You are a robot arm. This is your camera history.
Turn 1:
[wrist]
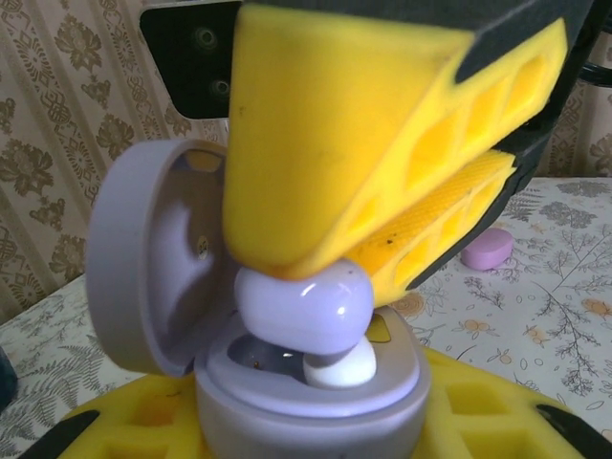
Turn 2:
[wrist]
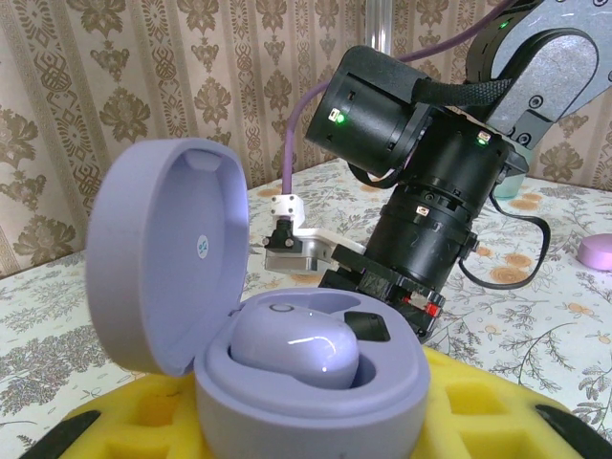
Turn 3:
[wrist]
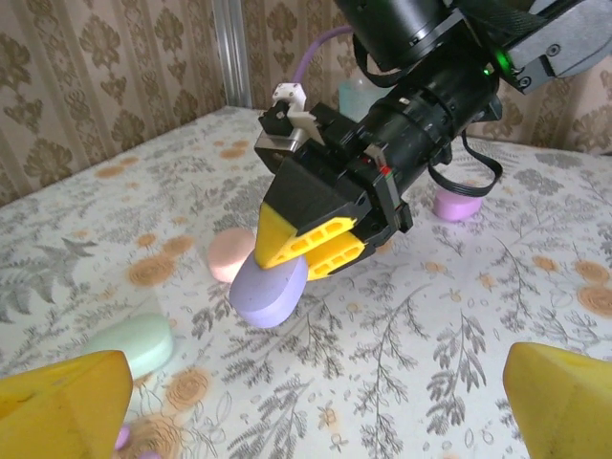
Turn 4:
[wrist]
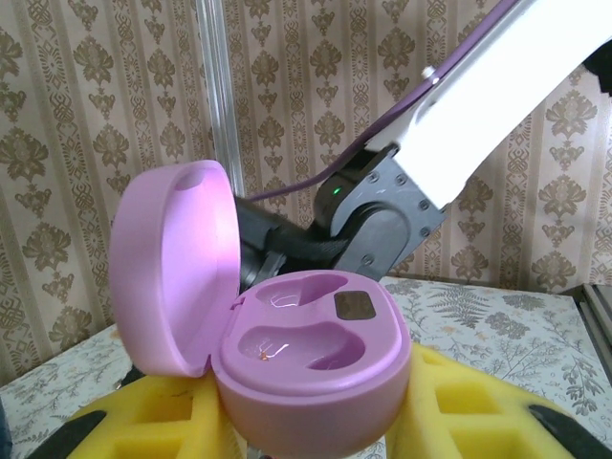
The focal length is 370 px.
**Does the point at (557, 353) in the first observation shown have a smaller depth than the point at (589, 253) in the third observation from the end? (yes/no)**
Yes

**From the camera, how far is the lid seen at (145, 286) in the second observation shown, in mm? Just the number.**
47

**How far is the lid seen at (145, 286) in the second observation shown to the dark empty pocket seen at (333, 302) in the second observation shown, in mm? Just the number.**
53

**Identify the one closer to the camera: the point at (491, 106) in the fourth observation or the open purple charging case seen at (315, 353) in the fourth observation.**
open purple charging case seen at (315, 353) in the fourth observation

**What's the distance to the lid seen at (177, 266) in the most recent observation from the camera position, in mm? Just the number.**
81

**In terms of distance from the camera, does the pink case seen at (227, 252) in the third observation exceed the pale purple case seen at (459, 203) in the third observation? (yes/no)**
No

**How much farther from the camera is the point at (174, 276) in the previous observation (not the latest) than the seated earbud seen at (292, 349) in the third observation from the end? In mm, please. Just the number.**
295

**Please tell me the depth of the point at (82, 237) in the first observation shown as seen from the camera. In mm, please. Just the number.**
545

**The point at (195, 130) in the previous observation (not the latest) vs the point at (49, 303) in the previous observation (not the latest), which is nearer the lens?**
point at (49, 303) in the previous observation (not the latest)

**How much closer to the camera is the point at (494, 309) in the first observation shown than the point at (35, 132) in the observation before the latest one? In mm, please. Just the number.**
165

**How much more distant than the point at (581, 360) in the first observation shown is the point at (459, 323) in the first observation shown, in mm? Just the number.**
54

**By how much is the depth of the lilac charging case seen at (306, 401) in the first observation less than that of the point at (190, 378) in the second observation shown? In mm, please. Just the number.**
23

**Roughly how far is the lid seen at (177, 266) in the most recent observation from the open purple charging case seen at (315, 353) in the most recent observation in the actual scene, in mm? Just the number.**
35

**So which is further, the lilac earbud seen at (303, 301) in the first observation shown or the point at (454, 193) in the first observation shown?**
point at (454, 193) in the first observation shown

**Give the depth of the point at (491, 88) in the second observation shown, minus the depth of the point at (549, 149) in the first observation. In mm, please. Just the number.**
-405

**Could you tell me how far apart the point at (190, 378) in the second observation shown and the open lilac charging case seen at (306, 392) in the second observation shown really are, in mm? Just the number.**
31

